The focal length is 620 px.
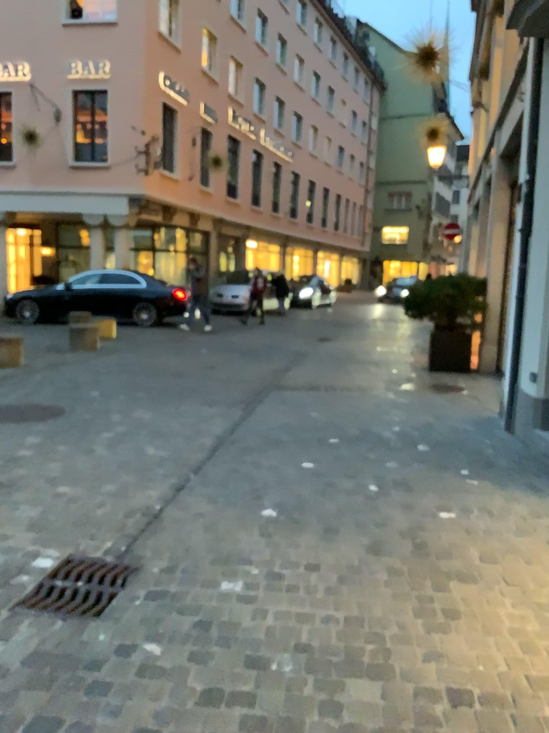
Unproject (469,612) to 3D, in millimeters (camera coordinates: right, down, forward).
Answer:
(779, 1011, 2455)

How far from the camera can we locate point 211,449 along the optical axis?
4.70m

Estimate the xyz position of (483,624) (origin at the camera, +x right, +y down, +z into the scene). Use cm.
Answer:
(81, 102, 238)

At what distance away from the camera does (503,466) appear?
432 cm

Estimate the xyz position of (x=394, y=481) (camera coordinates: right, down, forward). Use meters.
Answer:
(0.79, 0.79, 4.00)

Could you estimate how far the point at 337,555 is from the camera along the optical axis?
116 inches

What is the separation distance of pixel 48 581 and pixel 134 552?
42cm

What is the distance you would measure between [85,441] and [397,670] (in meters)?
3.24

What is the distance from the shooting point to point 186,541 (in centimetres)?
310

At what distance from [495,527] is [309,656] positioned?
1567 millimetres

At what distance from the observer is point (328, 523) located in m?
3.32

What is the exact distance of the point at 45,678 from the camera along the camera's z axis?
204cm

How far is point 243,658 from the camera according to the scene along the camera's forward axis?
84.4 inches

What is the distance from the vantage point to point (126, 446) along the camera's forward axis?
183 inches

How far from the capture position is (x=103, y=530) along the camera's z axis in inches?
127

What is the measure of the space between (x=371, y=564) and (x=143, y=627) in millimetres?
1085

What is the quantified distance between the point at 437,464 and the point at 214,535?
74.5 inches
